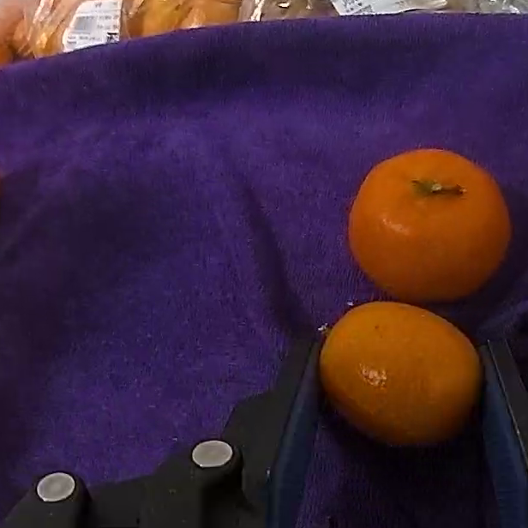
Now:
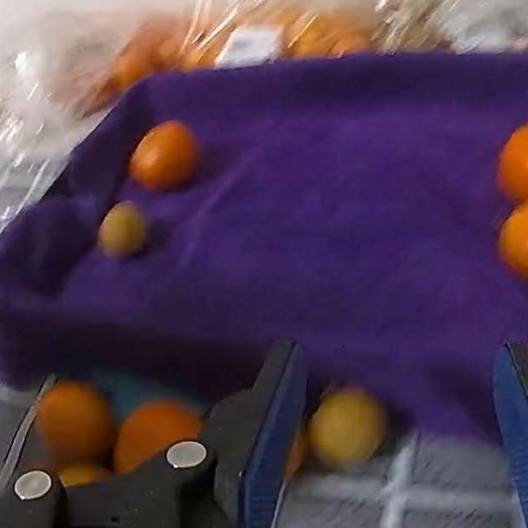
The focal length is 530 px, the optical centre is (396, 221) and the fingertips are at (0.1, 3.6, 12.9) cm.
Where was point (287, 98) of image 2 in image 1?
[114, 94]
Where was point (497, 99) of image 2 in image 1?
[384, 87]
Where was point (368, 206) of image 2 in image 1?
[176, 266]
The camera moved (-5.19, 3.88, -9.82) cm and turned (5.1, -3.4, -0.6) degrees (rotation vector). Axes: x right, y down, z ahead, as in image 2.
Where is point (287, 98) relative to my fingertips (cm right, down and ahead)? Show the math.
Same point in image 1: (114, 94)
Lens distortion: too large to triangulate
Depth by eye ≈ 33.0 cm
Right of the camera ≈ -7.0 cm
Down from the camera ≈ -7.9 cm
From the fingertips = (right, down, depth) - fingertips = (-7.0, -7.9, 33.0) - (0.1, 3.6, 12.9) = (-7.1, -11.5, 20.1) cm
Would closing now pinch that exact spot? no
